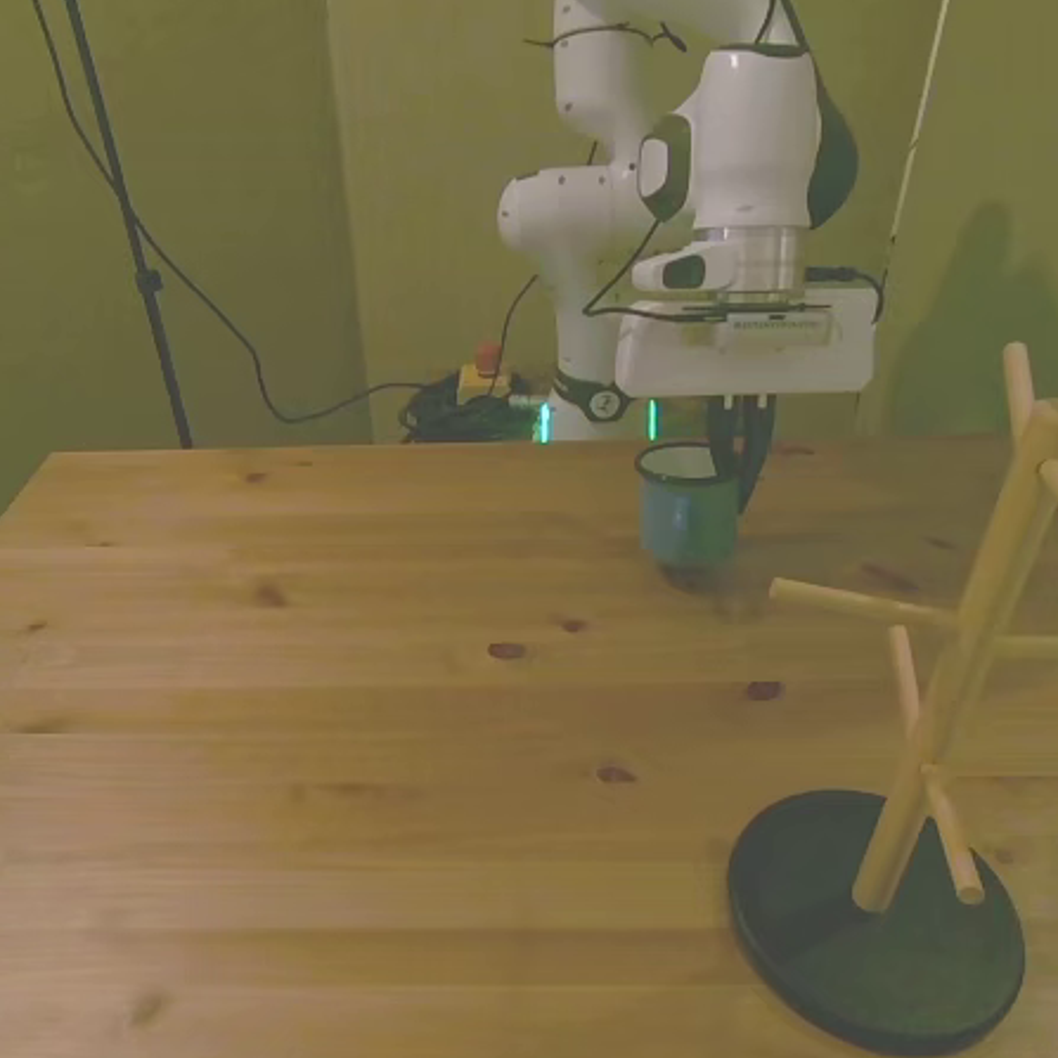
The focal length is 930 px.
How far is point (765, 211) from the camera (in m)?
0.669
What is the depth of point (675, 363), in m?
0.719
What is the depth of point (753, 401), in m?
0.735
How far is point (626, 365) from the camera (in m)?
0.717
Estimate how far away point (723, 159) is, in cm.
67.0
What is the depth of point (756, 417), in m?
0.739
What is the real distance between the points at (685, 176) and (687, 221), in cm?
5.6
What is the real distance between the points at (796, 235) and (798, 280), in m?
0.033
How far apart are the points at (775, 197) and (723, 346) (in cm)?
11.2
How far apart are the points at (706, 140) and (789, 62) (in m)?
0.072
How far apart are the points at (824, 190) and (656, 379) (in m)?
0.218
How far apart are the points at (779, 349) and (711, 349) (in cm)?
5.3
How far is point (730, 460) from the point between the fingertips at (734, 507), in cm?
4.5
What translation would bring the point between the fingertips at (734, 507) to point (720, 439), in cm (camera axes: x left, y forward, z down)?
1.9, -2.7, -5.5
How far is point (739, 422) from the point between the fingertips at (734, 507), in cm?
7.4
